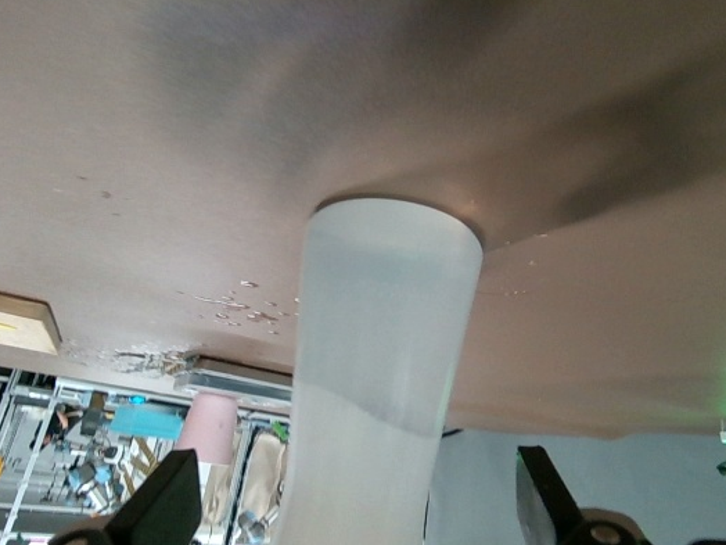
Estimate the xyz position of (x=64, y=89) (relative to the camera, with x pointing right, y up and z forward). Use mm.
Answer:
(-86, 53, 158)

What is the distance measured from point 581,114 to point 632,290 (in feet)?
0.45

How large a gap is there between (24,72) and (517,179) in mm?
146

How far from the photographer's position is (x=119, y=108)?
16.4 cm

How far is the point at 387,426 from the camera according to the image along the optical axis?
0.578 feet

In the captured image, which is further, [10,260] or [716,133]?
[10,260]

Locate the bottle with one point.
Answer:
[380,394]

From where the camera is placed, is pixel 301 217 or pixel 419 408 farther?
pixel 301 217

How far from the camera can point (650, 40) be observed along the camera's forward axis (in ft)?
0.34

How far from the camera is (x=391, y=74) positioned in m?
0.13

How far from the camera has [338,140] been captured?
0.524 feet

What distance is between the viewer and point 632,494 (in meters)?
1.43

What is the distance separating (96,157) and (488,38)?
15.1 centimetres

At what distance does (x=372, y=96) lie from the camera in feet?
0.45

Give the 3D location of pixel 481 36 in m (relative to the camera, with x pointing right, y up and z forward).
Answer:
(0.025, 0.050, 0.111)

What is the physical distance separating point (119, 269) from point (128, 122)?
0.20 metres

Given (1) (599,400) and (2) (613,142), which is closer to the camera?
(2) (613,142)

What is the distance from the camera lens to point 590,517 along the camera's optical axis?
0.11 metres
